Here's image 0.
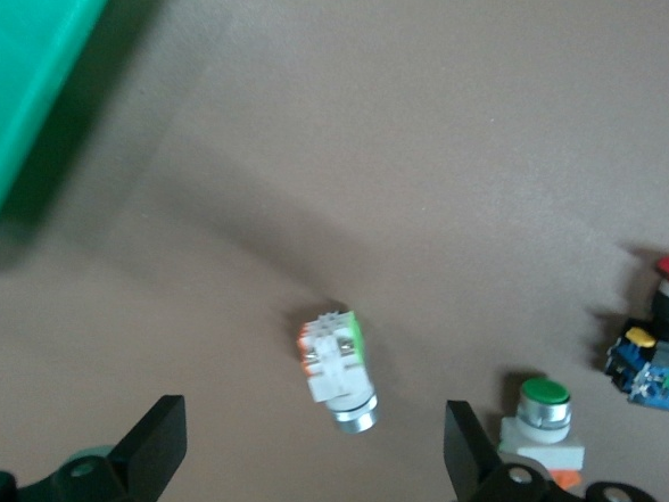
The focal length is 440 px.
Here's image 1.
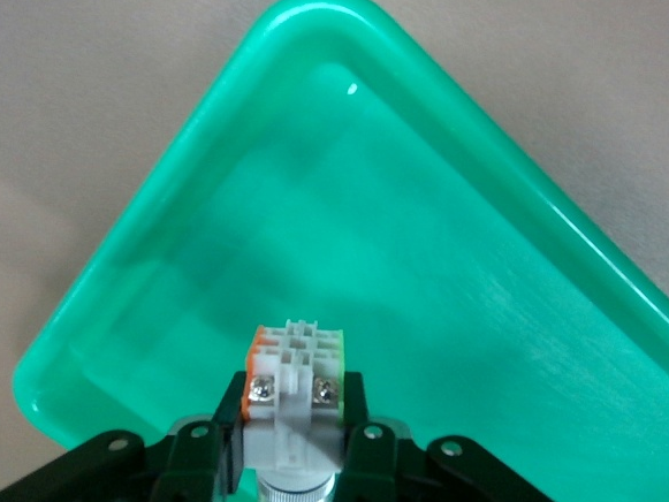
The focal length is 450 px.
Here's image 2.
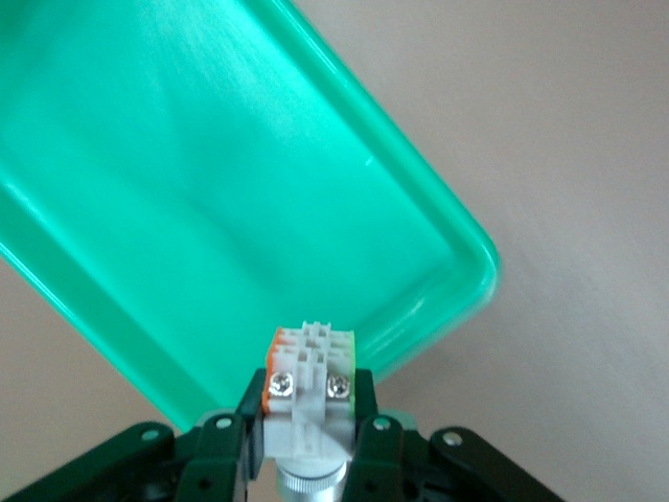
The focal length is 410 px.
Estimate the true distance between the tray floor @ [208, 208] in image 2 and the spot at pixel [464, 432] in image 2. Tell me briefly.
approx 214 mm
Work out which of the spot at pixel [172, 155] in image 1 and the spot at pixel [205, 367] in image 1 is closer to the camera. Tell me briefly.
Going with the spot at pixel [172, 155] in image 1.
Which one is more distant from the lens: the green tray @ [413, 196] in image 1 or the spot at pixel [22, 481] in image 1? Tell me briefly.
Probably the green tray @ [413, 196] in image 1.
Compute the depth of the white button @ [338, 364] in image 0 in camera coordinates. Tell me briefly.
222 mm, roughly.
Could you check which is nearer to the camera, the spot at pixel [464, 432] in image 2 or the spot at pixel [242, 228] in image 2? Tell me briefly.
The spot at pixel [464, 432] in image 2 is the nearer one.
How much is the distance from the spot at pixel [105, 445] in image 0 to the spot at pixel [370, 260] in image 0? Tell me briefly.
The distance is about 211 mm.
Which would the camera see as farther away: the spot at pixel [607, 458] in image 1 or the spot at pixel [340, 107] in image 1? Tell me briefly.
That's the spot at pixel [607, 458] in image 1.
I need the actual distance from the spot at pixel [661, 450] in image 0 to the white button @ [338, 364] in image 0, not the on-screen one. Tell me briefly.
They're about 214 mm apart.
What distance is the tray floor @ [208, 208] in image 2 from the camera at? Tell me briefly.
Around 269 mm.
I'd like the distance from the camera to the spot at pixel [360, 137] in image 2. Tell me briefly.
Looks like 242 mm.
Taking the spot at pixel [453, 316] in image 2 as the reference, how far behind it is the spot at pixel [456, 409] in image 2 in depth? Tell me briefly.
46 mm.
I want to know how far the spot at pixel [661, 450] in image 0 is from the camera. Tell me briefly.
About 263 mm from the camera.
